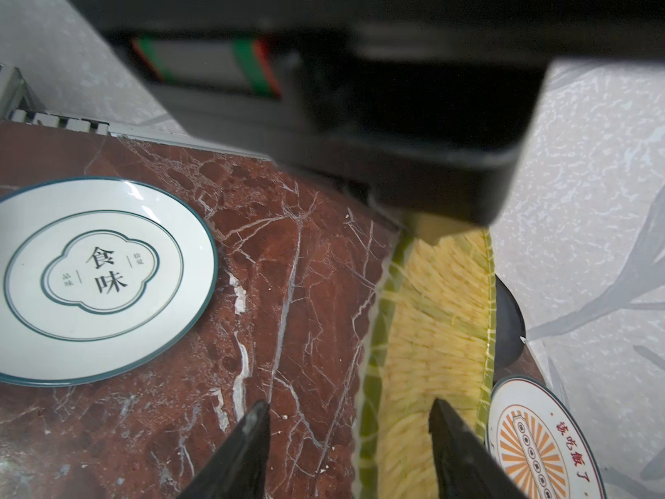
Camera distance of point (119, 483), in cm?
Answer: 22.4
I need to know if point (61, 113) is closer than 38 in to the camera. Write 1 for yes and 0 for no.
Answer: 1
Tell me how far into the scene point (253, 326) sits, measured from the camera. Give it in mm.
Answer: 321
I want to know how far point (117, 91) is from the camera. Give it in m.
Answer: 0.418
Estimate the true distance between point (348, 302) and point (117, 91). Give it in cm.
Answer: 43.0
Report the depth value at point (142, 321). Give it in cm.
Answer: 28.0
